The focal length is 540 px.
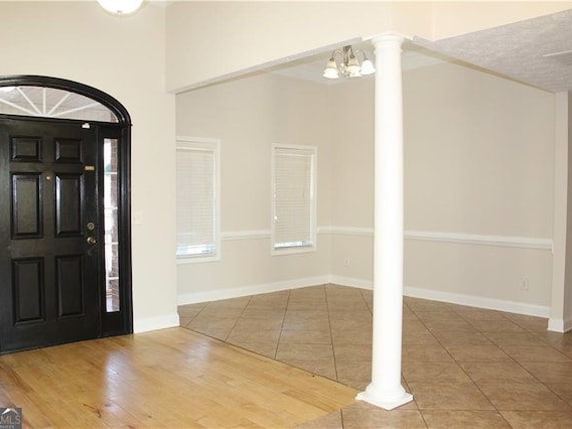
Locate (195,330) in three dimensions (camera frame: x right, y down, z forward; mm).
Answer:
(-895, 1154, 5361)

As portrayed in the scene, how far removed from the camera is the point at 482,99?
635 centimetres

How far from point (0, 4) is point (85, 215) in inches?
73.7

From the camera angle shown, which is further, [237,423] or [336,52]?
[336,52]

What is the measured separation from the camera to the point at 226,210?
691cm

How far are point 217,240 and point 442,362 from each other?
3363 millimetres

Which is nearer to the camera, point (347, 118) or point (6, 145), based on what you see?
point (6, 145)

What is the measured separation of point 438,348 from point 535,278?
1924mm

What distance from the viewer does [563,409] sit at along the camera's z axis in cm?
345

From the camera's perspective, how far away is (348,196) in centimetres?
787

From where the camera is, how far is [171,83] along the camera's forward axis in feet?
17.4

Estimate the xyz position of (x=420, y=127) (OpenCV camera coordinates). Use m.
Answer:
(1.73, -1.12, 6.98)

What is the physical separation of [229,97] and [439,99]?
104 inches

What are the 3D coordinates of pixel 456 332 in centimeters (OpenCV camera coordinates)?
(165, 115, 527)

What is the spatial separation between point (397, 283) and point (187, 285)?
11.8 ft

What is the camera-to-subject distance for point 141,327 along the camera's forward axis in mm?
5305

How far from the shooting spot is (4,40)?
4431mm

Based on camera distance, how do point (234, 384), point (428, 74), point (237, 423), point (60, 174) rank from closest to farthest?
point (237, 423)
point (234, 384)
point (60, 174)
point (428, 74)

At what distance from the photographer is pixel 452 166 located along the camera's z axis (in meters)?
6.66

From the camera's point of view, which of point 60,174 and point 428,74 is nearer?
point 60,174

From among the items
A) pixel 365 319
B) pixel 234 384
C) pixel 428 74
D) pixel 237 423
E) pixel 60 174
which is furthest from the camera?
pixel 428 74

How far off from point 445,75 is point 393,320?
4145 millimetres

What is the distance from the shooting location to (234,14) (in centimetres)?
450
